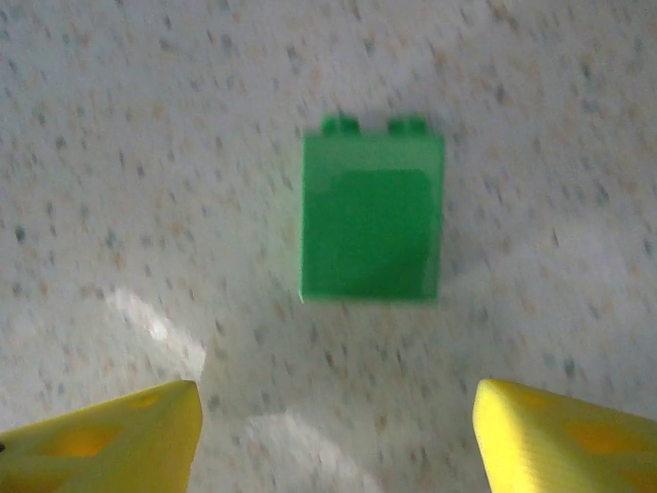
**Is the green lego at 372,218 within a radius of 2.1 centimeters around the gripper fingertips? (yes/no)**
no

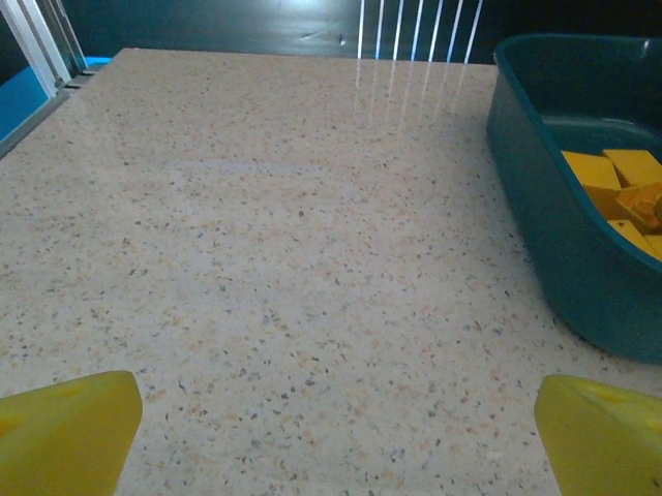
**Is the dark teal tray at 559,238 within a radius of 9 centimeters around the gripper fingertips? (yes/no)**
no

